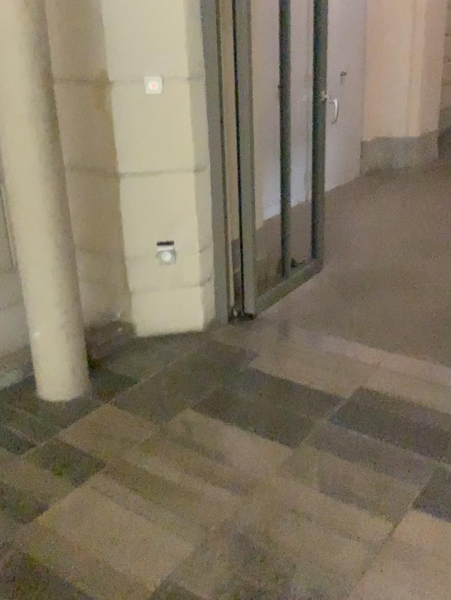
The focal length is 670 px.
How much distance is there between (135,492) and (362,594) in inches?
32.0

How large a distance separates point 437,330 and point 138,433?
1582 millimetres

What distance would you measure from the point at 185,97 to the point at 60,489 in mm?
1697

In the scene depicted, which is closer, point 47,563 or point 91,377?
point 47,563

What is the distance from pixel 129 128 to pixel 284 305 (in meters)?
1.31

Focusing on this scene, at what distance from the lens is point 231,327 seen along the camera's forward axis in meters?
3.42

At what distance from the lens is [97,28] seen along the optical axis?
280 cm

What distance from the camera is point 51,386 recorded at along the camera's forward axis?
9.13 feet

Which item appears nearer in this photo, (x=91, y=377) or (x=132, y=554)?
(x=132, y=554)

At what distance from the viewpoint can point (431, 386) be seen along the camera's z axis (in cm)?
279

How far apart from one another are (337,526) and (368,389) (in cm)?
82

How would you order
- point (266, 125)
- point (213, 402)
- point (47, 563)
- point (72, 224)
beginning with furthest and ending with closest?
point (266, 125) > point (72, 224) > point (213, 402) > point (47, 563)

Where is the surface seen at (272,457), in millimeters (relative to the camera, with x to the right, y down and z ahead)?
(168, 562, 2411)

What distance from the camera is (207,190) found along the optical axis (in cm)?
314

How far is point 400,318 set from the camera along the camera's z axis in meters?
3.44

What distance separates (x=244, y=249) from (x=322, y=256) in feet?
2.94

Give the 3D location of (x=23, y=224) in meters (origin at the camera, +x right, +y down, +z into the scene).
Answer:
(-0.76, -0.28, 2.53)

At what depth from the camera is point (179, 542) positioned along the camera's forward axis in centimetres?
206

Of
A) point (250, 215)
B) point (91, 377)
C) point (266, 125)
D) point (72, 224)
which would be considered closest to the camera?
point (91, 377)

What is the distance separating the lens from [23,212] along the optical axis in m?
2.51

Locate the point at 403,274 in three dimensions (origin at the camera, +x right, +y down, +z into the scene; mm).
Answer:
(1068, -153, 3982)

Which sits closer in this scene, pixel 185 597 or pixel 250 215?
pixel 185 597

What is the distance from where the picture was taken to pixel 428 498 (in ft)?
7.16
